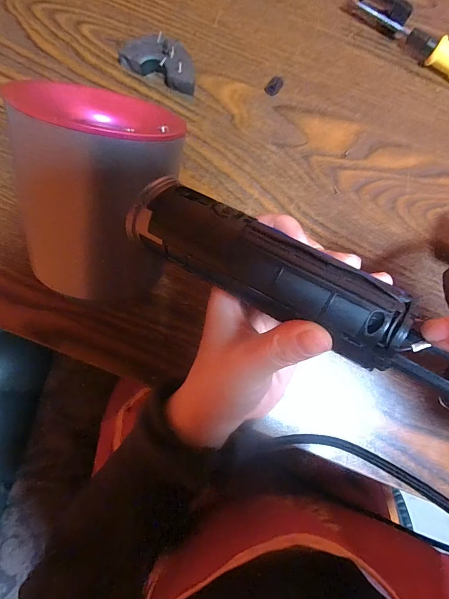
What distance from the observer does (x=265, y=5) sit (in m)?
0.270

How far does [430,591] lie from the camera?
0.612 feet

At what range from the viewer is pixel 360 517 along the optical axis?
0.249 metres

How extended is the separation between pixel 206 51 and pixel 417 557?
1.318 feet

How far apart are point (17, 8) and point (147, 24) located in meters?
0.102

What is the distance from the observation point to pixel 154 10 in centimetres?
26.5

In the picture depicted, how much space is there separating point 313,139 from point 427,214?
0.367 feet

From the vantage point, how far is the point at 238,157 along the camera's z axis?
259 millimetres

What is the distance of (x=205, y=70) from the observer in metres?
0.263

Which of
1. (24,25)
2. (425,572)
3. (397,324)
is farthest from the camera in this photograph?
(24,25)

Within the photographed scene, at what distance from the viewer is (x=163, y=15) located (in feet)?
0.869

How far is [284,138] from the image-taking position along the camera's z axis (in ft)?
0.860

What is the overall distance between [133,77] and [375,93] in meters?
0.200

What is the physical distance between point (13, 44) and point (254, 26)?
19.4 cm

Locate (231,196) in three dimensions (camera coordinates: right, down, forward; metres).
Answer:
(0.006, -0.082, 0.258)

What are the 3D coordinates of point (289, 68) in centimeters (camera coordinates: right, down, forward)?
(5.4, -19.1, 26.7)

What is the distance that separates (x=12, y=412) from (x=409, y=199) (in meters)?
0.537

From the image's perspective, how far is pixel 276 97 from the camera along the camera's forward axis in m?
0.265

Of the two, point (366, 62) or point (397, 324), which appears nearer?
point (397, 324)

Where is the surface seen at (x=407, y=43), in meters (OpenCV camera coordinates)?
(0.155, -0.217, 0.274)

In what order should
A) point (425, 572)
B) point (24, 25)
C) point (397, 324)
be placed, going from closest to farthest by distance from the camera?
point (397, 324) < point (425, 572) < point (24, 25)

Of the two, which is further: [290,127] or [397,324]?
[290,127]
